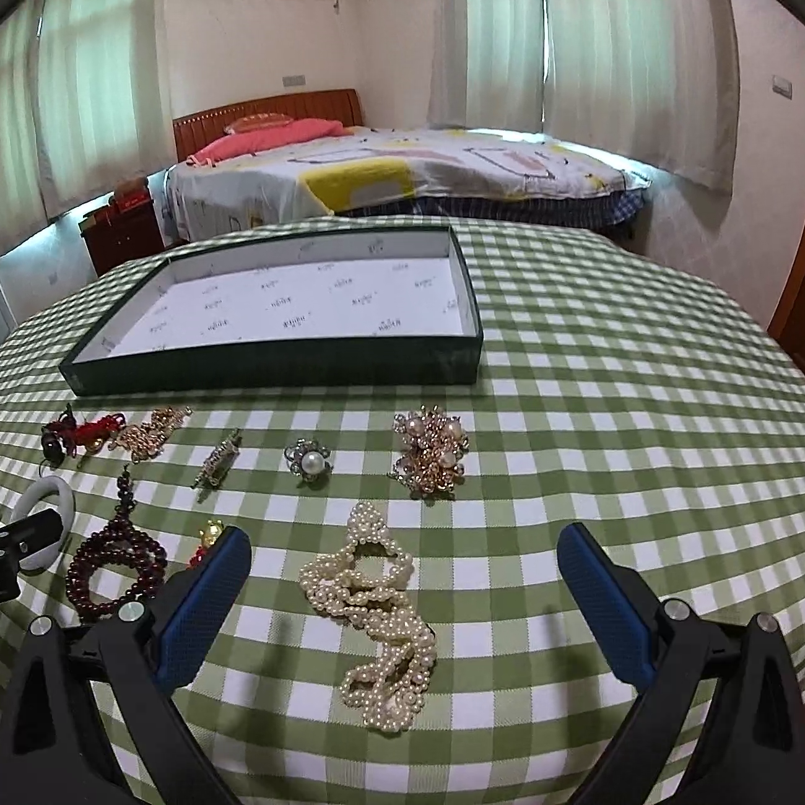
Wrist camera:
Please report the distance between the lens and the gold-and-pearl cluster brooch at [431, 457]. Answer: 6.8 inches.
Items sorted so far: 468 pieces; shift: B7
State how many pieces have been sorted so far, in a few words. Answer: 468 pieces
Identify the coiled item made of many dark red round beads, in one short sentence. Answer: It is a string of dark red beads, like a bracelet or necklace.
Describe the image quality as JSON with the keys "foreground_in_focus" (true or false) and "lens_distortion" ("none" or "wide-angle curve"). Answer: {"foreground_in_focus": true, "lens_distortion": "wide-angle curve"}
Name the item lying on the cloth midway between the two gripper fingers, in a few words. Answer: A pearl bead necklace
